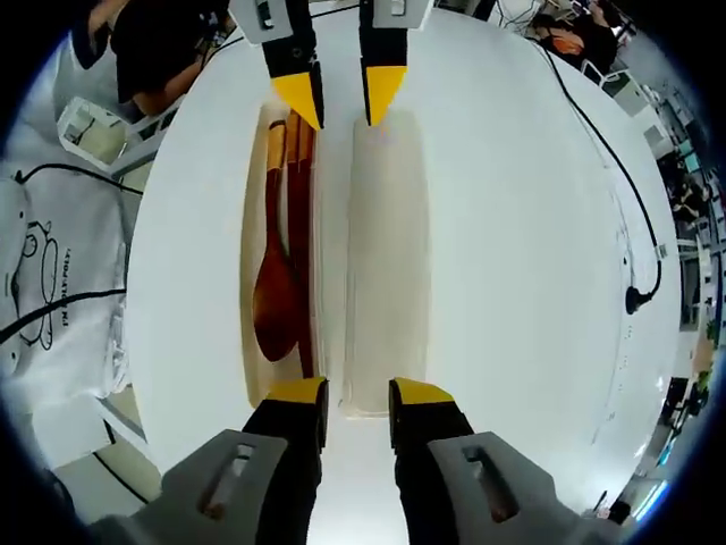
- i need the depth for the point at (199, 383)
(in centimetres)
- Around 14.9 centimetres.
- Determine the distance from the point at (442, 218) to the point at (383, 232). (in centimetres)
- Around 4.6 centimetres.
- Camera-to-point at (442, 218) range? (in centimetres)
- Around 16.6 centimetres.
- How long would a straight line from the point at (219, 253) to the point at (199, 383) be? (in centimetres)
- Around 11.0 centimetres.
